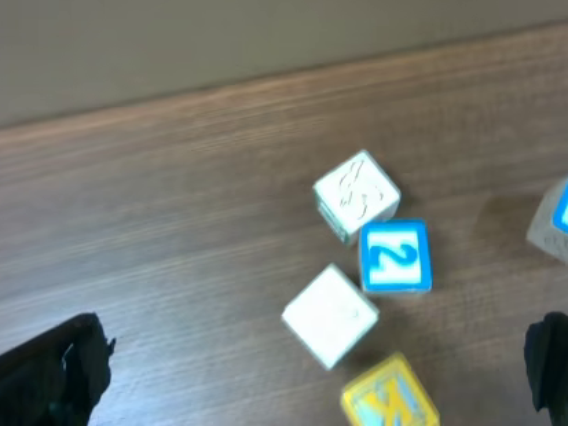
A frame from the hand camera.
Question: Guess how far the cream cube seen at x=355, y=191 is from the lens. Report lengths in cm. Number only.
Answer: 21.4

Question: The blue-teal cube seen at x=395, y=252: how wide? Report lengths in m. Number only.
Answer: 0.031

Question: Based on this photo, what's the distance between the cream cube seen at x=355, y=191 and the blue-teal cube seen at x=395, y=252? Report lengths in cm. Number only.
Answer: 3.4

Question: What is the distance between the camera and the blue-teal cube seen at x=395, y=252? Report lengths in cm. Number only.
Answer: 20.1

